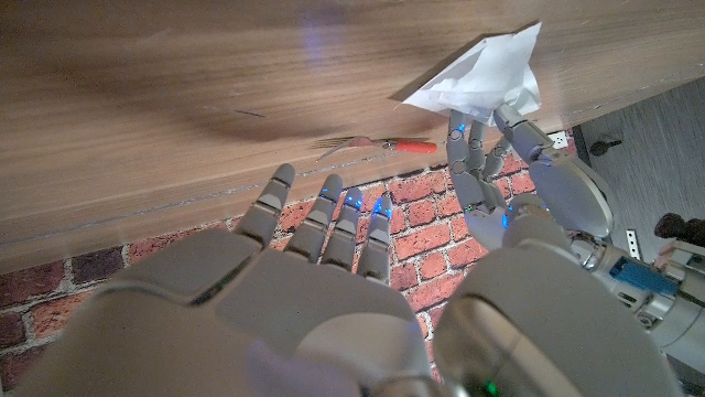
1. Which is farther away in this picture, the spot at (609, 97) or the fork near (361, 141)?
In this photo, of the spot at (609, 97) and the fork near (361, 141), the more distant one is the spot at (609, 97).
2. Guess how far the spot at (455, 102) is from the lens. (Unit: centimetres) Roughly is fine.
From the viewpoint of this photo, the spot at (455, 102) is 21 cm away.
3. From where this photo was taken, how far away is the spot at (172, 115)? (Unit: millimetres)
The spot at (172, 115) lies at roughly 127 mm from the camera.
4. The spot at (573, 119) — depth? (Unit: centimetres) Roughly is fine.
The camera is separated from the spot at (573, 119) by 60 cm.
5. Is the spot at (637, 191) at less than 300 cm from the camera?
yes
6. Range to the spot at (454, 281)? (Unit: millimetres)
In camera coordinates, the spot at (454, 281) has a depth of 700 mm.
